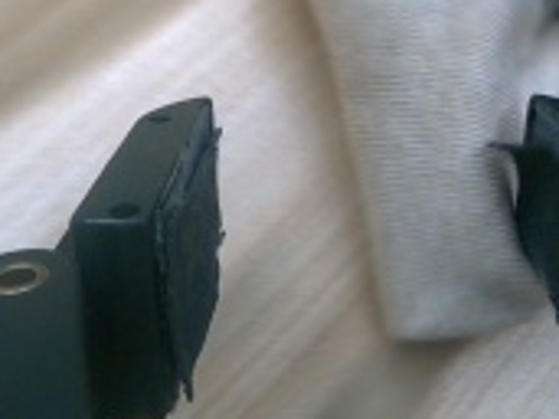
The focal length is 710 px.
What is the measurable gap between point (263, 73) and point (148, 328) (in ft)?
0.251

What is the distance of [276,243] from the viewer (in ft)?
0.402

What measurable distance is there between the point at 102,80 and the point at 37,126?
1.5 centimetres

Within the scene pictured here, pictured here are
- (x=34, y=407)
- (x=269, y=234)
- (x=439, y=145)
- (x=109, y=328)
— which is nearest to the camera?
(x=34, y=407)

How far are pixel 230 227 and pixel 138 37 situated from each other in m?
0.043

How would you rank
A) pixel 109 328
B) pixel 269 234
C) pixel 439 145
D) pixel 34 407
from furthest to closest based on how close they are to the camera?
1. pixel 269 234
2. pixel 439 145
3. pixel 109 328
4. pixel 34 407

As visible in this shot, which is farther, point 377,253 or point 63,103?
point 63,103

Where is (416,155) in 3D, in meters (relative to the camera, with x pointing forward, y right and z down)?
(0.098, 0.019, -0.008)

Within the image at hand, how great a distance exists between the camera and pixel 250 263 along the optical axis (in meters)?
0.121

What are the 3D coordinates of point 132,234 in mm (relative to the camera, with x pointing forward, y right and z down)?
(68, -14, 2)

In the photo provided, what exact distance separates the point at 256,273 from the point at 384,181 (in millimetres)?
30

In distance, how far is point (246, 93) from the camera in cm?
13.4

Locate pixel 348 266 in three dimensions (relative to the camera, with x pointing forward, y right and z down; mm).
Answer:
(122, 12, 10)

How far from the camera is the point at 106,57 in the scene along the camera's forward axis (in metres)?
0.135

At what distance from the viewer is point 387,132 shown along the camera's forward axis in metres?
0.100

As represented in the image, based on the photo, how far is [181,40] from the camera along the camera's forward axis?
0.138 meters

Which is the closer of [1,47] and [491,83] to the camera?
[491,83]

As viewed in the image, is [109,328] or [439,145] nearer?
[109,328]

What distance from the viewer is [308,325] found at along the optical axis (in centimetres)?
11.7

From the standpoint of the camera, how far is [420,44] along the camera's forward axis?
97mm

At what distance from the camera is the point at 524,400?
11.5 cm

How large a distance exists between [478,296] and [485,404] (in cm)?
2.2

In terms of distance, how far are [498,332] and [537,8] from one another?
2.16 inches
